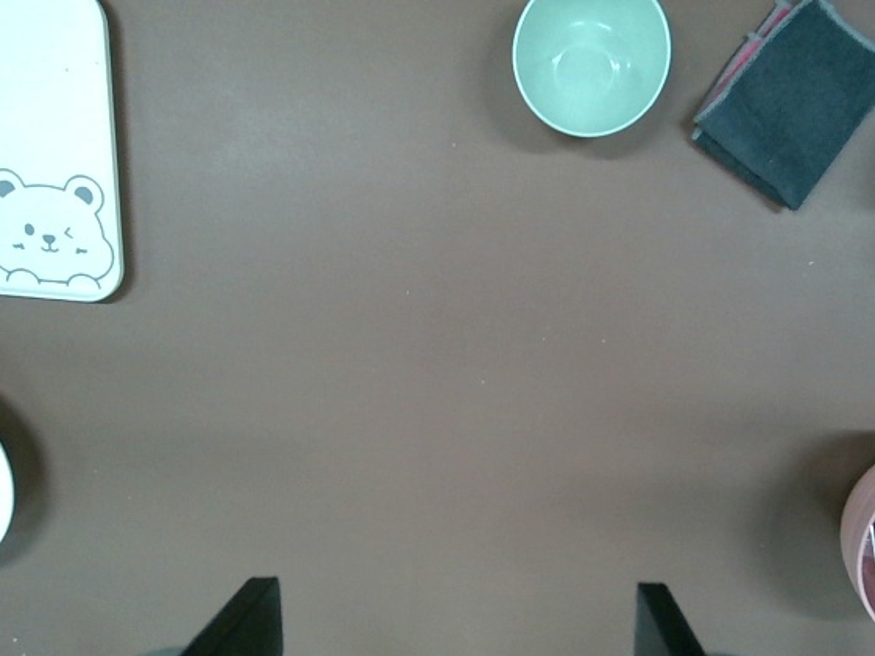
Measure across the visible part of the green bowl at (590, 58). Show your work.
Real size ≈ 11.8 cm
Edges: (513, 68), (668, 68)
Apparent size = 668 - 513 = 155 px
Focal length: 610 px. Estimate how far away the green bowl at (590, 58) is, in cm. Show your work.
Depth = focal length × real size / apparent size = 610 × 11.8 / 155 = 46.4 cm
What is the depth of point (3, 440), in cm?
58.7
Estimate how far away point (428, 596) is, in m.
0.608
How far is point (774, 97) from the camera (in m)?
0.485
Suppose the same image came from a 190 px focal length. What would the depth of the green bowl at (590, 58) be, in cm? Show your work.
Depth = focal length × real size / apparent size = 190 × 11.8 / 155 = 14.5 cm
